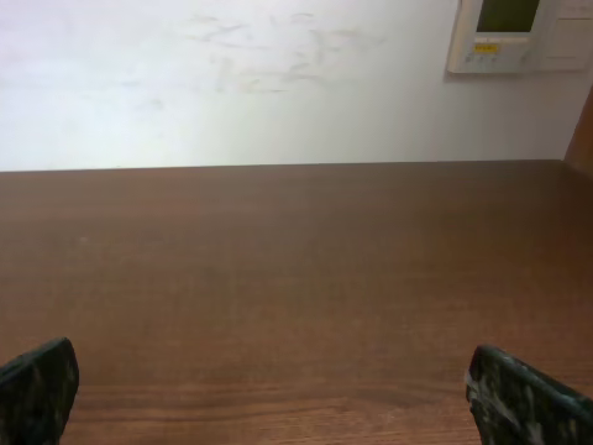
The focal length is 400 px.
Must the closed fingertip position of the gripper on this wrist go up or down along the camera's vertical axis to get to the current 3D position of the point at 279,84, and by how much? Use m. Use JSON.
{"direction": "up", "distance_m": 0.229}

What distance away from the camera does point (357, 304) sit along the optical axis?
36.1cm

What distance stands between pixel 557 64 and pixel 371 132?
11.31 inches

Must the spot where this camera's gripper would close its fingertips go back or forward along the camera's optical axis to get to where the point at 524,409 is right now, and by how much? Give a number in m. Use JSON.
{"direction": "back", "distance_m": 0.017}

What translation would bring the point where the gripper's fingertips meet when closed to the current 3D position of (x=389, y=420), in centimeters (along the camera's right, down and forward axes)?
(6.6, 9.6, 17.1)

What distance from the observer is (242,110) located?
1.892ft

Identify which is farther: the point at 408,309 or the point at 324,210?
the point at 324,210

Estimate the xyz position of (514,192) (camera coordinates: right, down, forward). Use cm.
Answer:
(30.5, -4.3, 57.6)

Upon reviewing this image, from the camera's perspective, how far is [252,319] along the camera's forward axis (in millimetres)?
339

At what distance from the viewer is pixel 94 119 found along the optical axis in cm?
55.1

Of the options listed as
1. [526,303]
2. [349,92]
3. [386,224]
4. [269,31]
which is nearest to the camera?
[526,303]

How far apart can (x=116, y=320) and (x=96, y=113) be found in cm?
34.7

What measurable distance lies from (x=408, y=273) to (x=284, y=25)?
359mm

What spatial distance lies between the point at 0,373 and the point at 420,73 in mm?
615

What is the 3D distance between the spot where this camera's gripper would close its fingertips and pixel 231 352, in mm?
226

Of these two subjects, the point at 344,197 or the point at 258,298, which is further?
the point at 344,197

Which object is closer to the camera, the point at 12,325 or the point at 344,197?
the point at 12,325

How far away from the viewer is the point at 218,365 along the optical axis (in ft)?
0.974

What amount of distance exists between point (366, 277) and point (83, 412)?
0.260m

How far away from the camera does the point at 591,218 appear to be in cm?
51.6

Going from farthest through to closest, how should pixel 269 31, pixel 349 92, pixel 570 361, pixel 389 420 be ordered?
pixel 349 92
pixel 269 31
pixel 570 361
pixel 389 420

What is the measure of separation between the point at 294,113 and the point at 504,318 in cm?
38.5

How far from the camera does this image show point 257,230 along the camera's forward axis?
461 mm

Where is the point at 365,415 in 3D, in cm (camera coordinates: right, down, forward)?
(4.5, 12.8, 26.8)

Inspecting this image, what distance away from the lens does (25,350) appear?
0.297m

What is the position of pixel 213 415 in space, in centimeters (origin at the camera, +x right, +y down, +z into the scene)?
(-5.5, 12.8, 26.2)

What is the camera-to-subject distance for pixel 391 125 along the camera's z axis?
0.621 meters
